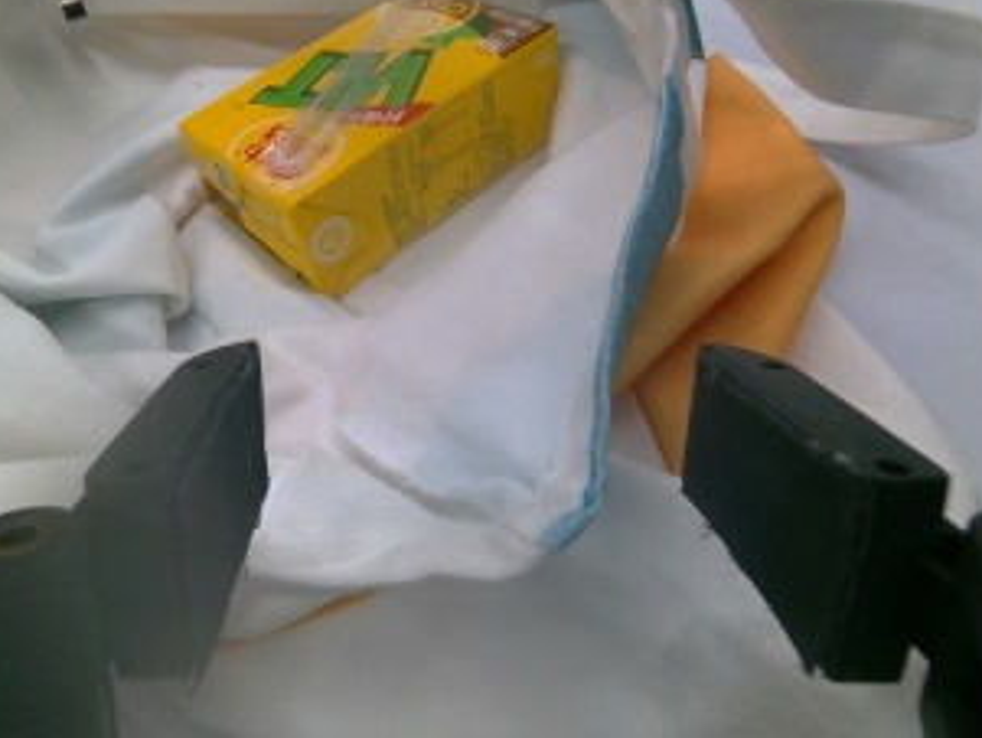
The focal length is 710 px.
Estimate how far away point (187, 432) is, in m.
0.081
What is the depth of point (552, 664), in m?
0.146
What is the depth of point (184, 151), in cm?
24.2
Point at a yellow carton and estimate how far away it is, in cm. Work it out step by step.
Location: (445, 80)
Endpoints: (240, 220), (554, 34)
Span in pixels = sqrt((554 - 240)**2 + (220 - 34)**2) = 365 px
Physical span ~ 11.2 cm
Depth = focal length * physical span / span in pixels = 710 * 11.2 / 365 = 21.8 cm
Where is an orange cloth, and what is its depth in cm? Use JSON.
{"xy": [748, 256], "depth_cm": 16.7}
